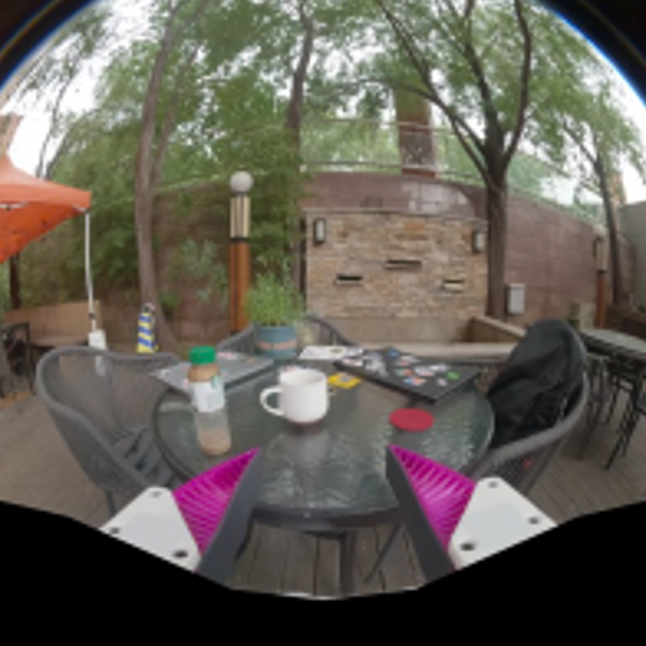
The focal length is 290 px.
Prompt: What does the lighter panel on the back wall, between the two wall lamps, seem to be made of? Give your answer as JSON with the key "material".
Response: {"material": "stone"}

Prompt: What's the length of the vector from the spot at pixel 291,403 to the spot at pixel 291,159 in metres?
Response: 3.26 metres.

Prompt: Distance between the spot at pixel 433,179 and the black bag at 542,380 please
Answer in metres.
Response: 3.87 metres.

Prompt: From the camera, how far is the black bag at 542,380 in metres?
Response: 0.55 metres.

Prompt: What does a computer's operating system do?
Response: It manages the computer's hardware and lets other programs run on it.

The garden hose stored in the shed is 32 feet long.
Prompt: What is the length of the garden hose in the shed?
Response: 32 feet

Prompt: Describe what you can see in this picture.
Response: An outdoor patio with a round glass table holding a few everyday items, surrounded by woven chairs, with trees and a wall behind it and gripper fingers in the foreground.

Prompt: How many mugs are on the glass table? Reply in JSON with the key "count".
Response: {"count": 1}

